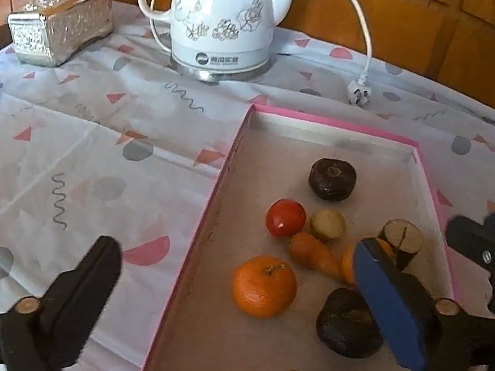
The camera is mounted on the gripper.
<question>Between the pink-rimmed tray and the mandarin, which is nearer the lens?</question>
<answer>mandarin</answer>
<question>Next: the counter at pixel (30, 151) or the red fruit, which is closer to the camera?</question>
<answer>red fruit</answer>
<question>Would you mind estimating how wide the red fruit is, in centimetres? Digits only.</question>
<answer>3.0</answer>
